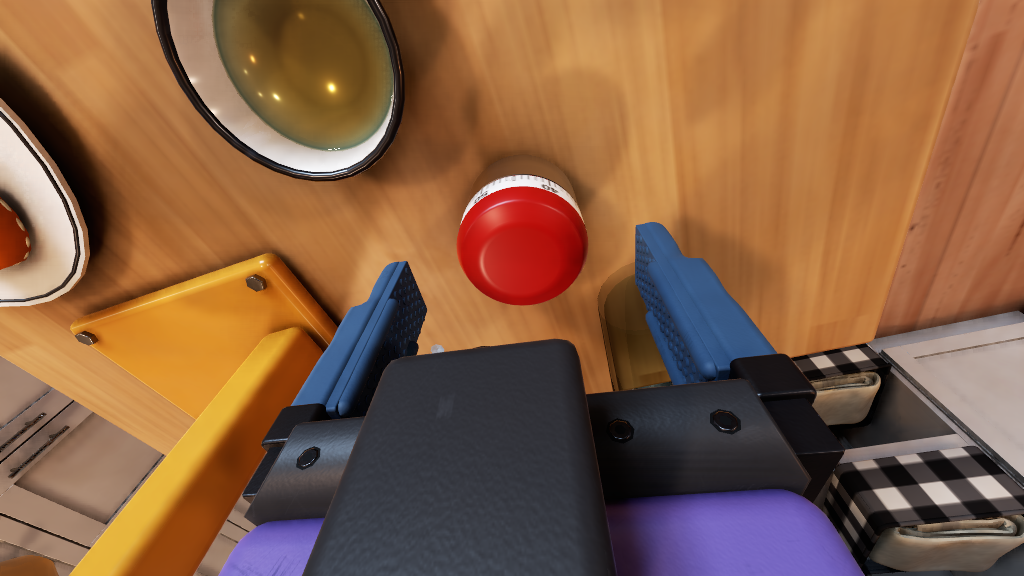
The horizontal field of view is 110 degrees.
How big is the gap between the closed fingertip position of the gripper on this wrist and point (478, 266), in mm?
21

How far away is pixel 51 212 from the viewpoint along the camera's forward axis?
208mm

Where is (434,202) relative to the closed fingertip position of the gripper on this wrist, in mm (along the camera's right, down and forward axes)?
(-50, -43, 55)

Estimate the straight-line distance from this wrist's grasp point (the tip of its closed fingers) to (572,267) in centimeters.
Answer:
2.5

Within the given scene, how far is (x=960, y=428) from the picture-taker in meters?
1.116

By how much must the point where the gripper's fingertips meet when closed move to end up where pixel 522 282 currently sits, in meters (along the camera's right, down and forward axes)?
(0.000, 0.005, 0.012)

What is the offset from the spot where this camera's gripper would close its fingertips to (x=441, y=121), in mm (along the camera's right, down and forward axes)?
(-41, -78, 29)

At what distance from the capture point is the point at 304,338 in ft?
0.812

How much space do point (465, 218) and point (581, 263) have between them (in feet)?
0.186

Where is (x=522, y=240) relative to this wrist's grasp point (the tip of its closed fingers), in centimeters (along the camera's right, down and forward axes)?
(0.0, -1.3, -0.1)

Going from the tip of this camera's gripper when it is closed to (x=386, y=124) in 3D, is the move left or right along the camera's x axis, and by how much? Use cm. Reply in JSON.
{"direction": "left", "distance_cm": 5.9}

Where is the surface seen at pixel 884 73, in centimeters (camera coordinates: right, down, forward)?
(17.5, -10.1, 17.1)

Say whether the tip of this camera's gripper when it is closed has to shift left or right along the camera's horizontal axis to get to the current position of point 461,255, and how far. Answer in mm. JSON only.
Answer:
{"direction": "left", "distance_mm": 28}

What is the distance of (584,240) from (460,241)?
0.183 feet

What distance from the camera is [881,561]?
42.57 inches

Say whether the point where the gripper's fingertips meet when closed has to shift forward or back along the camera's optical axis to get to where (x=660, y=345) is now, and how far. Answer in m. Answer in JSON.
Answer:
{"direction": "back", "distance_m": 0.036}

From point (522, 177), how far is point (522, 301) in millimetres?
59

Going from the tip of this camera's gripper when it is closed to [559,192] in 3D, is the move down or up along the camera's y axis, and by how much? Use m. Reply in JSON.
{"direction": "up", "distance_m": 0.035}

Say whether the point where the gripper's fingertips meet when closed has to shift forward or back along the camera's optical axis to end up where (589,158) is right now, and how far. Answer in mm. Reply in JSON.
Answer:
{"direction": "forward", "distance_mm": 39}

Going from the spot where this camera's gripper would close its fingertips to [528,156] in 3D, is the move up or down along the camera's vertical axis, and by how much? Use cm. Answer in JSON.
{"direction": "up", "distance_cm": 6.1}
